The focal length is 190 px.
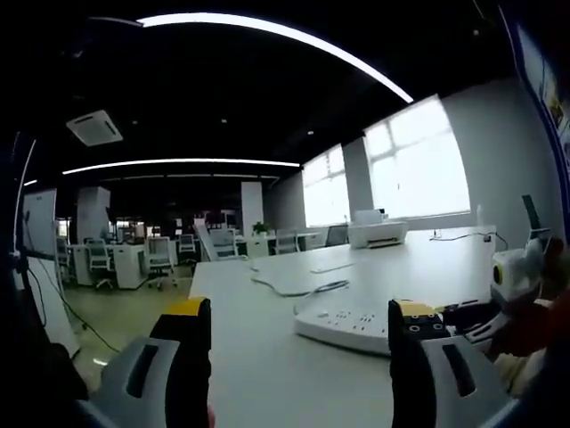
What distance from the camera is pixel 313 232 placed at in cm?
502.3

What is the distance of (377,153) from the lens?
3.208m

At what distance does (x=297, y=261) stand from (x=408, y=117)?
314.0 cm

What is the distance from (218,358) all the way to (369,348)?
0.208 metres

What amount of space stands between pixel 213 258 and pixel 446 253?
156.4 cm

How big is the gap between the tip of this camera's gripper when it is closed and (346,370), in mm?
158

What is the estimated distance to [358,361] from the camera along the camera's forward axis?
0.583 feet

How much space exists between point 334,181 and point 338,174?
0.744ft

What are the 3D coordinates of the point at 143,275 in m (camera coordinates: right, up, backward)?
(-3.056, -1.203, -2.678)

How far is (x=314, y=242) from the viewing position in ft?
14.205

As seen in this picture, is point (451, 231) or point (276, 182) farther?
point (276, 182)

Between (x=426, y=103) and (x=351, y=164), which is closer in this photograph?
(x=426, y=103)

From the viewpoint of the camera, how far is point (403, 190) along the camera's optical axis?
2.789 m

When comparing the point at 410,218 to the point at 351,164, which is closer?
the point at 410,218

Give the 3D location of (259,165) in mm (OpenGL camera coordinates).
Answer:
(-1124, 1542, -5531)

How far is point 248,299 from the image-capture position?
1.514 ft

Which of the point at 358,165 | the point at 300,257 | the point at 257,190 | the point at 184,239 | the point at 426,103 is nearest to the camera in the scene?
the point at 300,257

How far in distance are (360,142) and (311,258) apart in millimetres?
3210

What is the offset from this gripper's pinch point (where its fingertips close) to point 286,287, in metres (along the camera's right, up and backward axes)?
(-0.029, -0.173, -0.431)

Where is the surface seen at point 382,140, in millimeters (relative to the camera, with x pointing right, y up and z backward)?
(1617, 1413, -3054)

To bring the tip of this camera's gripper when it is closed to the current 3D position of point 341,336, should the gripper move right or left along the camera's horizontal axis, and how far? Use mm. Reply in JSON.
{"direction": "right", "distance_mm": 65}

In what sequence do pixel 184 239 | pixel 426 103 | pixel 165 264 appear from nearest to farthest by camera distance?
pixel 426 103, pixel 165 264, pixel 184 239

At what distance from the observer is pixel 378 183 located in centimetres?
322.9

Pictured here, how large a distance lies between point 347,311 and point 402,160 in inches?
126.68

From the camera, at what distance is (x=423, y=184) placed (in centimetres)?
246.1

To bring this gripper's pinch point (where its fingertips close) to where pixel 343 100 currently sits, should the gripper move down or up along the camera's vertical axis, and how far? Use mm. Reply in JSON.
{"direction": "up", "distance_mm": 1952}

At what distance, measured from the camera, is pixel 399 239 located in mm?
1237
